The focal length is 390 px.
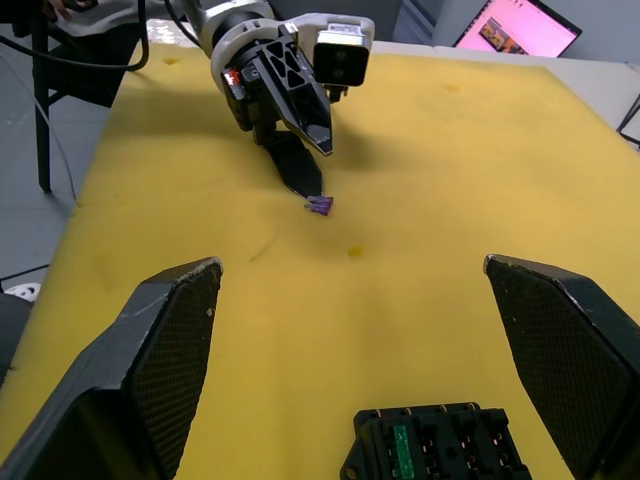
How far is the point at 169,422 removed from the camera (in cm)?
6.9

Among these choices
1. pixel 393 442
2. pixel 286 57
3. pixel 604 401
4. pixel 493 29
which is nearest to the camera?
pixel 604 401

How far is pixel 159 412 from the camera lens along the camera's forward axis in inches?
2.58

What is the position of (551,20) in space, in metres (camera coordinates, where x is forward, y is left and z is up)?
(0.939, -0.540, 0.513)

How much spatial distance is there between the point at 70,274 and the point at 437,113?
351 mm

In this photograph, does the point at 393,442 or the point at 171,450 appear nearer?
the point at 171,450

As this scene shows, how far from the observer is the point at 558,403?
0.247 ft

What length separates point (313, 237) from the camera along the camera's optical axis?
26.4 centimetres

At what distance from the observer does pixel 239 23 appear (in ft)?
0.902

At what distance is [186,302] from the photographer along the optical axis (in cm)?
7.8

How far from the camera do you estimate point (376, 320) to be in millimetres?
228

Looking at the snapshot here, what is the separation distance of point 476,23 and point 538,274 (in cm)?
131.1

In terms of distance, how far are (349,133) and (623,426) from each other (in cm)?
31.9

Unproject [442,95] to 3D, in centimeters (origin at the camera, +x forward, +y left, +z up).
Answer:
(43.8, -13.1, 15.6)

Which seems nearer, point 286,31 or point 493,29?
point 286,31

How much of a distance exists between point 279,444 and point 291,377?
3.1 centimetres

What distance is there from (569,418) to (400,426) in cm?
9.9

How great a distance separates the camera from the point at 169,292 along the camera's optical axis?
0.073 meters

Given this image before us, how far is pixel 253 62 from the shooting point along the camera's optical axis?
257 mm

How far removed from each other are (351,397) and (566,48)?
3.356 feet

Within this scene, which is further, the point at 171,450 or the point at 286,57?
the point at 286,57

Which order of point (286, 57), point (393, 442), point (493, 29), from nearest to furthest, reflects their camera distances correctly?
1. point (393, 442)
2. point (286, 57)
3. point (493, 29)

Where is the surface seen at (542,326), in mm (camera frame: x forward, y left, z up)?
(80, -44, -18)
